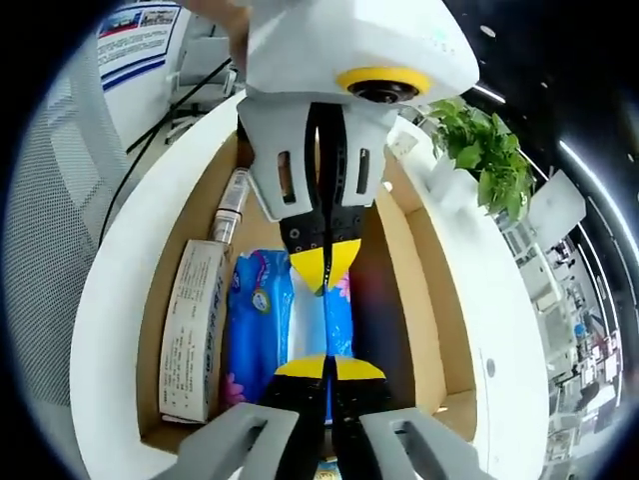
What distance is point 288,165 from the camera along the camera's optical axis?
94 millimetres

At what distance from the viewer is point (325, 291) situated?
0.149 m

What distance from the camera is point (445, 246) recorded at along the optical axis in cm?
39.8

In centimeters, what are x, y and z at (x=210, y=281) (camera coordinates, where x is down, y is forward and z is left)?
(1.6, 11.8, 7.6)

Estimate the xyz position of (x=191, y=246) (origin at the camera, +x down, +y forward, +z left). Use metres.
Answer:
(-0.007, 0.122, 0.095)

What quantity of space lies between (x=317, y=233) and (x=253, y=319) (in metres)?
0.075

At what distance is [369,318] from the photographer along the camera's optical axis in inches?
6.44

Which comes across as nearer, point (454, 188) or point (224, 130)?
point (224, 130)

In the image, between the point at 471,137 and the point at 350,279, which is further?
the point at 471,137

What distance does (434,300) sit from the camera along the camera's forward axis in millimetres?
263

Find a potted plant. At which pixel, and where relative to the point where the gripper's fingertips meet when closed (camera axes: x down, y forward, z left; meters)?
[484, 151], offset (-0.298, 0.217, -0.344)

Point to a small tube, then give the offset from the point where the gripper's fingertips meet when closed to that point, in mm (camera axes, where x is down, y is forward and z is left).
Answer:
(232, 204), offset (-110, 70, 113)

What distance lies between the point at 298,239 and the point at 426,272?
0.777 feet

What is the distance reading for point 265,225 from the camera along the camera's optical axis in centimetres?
23.6

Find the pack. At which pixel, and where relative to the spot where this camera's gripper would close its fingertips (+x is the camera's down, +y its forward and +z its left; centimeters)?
(265, 320), offset (-1.2, 0.6, 5.5)

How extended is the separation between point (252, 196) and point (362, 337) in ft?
0.689

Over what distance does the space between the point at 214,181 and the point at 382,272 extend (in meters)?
0.168

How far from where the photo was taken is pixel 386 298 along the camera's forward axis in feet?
0.502

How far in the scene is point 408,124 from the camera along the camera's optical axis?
122.3cm

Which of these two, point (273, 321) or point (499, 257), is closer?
point (273, 321)
